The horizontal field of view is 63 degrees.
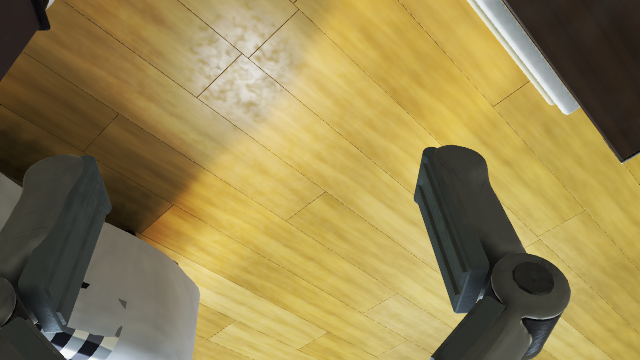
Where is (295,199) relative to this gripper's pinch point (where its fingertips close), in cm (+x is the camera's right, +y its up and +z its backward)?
(-6.9, -6.6, -162.7)

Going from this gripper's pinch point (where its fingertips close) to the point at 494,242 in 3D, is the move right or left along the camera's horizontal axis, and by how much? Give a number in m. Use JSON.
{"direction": "right", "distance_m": 0.044}

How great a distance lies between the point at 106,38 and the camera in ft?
4.339

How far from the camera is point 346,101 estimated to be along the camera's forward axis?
1.500 m

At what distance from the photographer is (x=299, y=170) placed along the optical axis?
166.2 cm

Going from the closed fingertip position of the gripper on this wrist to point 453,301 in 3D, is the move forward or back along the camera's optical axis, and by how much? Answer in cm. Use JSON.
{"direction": "back", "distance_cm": 2.0}

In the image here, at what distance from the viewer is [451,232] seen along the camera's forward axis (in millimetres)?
100

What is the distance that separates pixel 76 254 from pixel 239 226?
173.4 centimetres

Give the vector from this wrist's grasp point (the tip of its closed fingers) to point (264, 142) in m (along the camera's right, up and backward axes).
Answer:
(-0.154, 0.111, -1.458)

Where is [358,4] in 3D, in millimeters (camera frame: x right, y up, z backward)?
(96, 436, -1309)

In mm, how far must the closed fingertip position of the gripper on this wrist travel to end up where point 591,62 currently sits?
384

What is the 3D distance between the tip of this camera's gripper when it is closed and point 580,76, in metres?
0.386

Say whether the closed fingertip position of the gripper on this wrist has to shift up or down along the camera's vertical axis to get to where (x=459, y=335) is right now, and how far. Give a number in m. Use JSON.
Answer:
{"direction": "down", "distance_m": 0.025}

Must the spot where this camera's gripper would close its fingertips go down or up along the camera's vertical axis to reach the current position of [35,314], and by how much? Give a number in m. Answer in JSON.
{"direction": "down", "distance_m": 0.025}

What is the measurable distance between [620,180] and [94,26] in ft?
5.576

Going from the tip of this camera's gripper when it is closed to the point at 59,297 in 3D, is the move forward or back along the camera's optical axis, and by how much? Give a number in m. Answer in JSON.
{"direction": "back", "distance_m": 0.025}

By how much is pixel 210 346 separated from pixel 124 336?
1.082 metres

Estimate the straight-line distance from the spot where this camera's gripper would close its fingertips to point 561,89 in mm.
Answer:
450

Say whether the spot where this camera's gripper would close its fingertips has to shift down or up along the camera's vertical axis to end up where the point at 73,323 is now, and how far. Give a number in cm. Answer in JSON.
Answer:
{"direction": "down", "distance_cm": 33.2}

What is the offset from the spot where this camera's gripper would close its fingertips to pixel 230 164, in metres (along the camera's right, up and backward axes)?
(-0.264, 0.047, -1.506)
